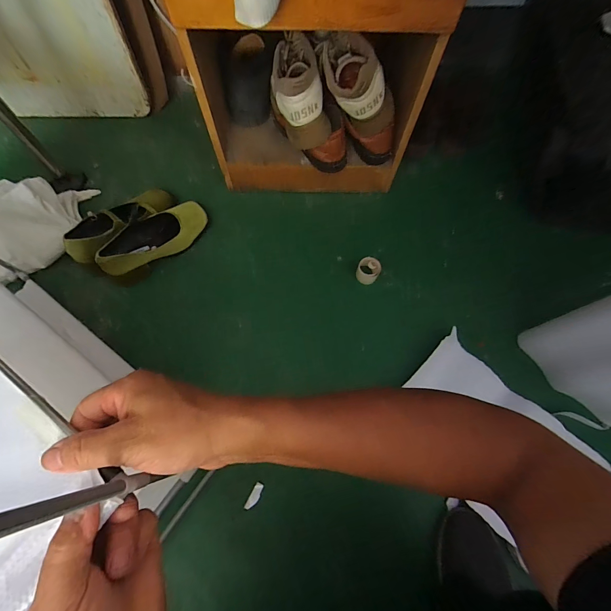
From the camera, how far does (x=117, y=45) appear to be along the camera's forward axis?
27.69 inches

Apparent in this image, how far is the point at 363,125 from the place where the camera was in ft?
2.04

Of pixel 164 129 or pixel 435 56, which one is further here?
pixel 164 129

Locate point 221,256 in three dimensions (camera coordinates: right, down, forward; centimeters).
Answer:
(-18.7, -10.8, 69.0)

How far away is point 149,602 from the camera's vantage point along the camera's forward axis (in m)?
0.22

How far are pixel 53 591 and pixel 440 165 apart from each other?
92.4 cm

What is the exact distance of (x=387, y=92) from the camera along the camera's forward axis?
56.2 cm

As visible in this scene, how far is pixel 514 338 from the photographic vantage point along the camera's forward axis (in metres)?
0.63

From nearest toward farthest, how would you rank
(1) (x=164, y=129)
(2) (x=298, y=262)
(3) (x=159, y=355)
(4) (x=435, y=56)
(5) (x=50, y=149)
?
(4) (x=435, y=56), (3) (x=159, y=355), (2) (x=298, y=262), (1) (x=164, y=129), (5) (x=50, y=149)

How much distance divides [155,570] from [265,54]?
2.718ft

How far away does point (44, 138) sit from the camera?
88.5 centimetres

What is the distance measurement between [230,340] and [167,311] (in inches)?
6.32

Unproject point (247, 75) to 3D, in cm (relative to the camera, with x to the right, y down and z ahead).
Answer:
(-12.1, -48.0, 65.2)

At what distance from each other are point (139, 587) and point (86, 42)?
0.99m

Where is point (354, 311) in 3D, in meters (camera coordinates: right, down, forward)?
(0.110, 0.014, 0.693)

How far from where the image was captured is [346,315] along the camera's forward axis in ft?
2.29

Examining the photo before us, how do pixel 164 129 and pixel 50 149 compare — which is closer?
pixel 164 129

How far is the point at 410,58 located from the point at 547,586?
65.0 cm

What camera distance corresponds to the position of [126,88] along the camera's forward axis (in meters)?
0.78

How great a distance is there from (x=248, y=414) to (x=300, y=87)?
53.6cm

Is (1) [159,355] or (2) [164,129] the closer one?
(1) [159,355]

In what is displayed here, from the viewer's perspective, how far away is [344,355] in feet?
2.22

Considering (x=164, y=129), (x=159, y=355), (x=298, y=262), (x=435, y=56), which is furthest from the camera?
(x=164, y=129)
